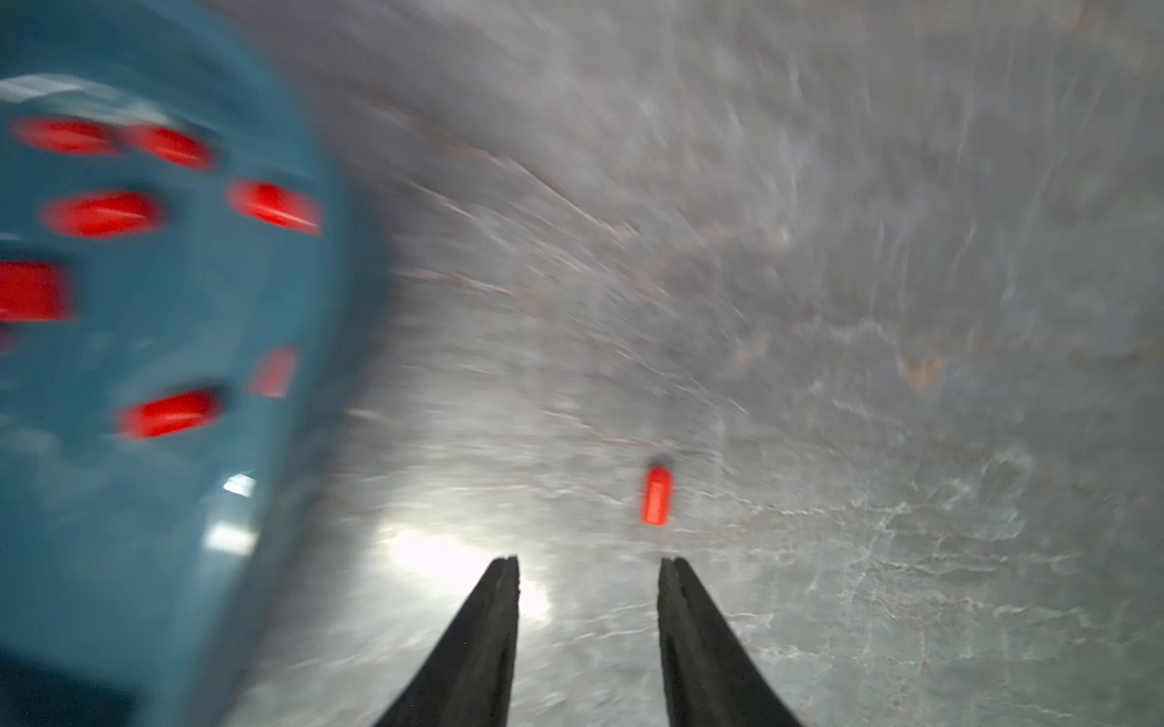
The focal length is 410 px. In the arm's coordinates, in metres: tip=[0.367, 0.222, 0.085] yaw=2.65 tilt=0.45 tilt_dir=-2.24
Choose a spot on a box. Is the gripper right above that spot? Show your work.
Box: pixel (190, 503)
Going straight down, the gripper lands at: (570, 490)
Error right in the image ≈ -0.138 m
Error up in the image ≈ -0.003 m
Image right, in the arm's axes = (cos(yaw), sin(yaw)) = (cos(2.65), sin(2.65)) = (-0.882, 0.472)
Image up, in the arm's axes = (-sin(yaw), cos(yaw)) = (-0.472, -0.882)
Move = error right × image right + error up × image up = -0.138 × (-0.882, 0.472) + (-0.003) × (-0.472, -0.882) = (0.123, -0.062) m
Target = tip + move = (0.367, 0.222) + (0.123, -0.062) = (0.490, 0.160) m
Length of the move = √(0.123² + (-0.062)²) = 0.138 m
Lined up (within 0.02 m)? 0.138 ≥ 0.02, so no
